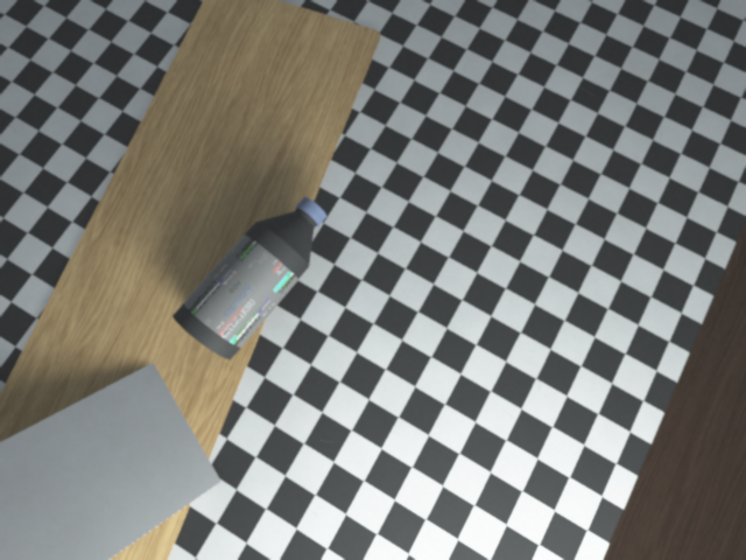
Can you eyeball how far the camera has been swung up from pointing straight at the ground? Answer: 13°
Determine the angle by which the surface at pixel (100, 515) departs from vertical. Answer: 69°
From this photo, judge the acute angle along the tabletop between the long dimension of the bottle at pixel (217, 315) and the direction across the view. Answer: 52°
